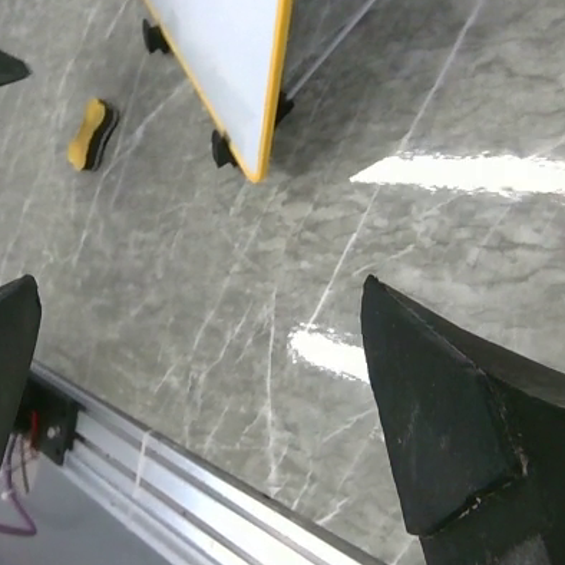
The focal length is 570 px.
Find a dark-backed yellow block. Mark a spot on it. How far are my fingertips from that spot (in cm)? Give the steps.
Where the fingertips would meet: at (197, 292), depth ≈ 14.9 cm
Dark-backed yellow block: at (86, 146), depth ≈ 57.3 cm
Ahead = object depth − fingertip depth = 57.3 − 14.9 = 42.4 cm
Right of the fingertips ≈ -12.8 cm
Down from the fingertips ≈ -9.5 cm
Distance = √(ahead² + right² + down²) = √(42.4² + (-12.8)² + (-9.5)²) = 45.3 cm
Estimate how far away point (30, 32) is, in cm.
72.1
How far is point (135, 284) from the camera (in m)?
0.529
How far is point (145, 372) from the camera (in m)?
0.508
